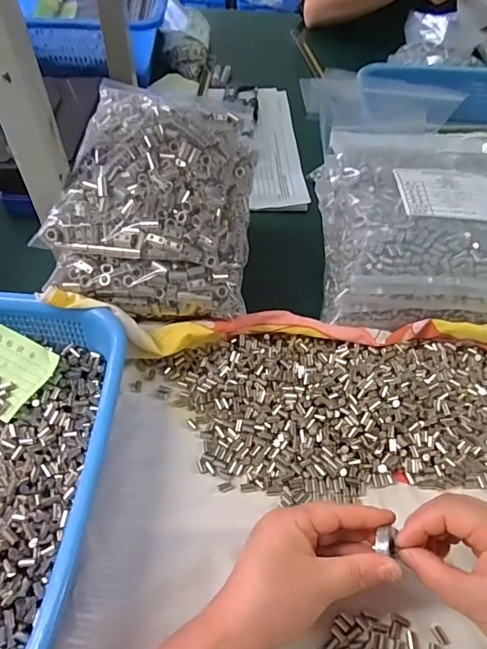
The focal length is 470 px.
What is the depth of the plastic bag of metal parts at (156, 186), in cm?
43.3
